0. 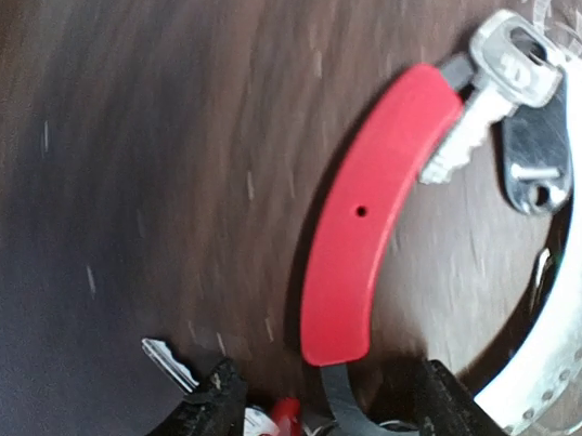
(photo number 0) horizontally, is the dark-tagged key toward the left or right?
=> Right
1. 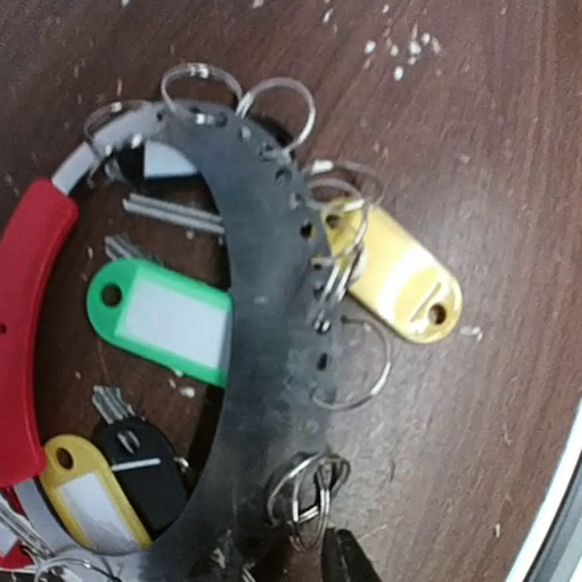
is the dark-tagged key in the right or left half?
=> Left
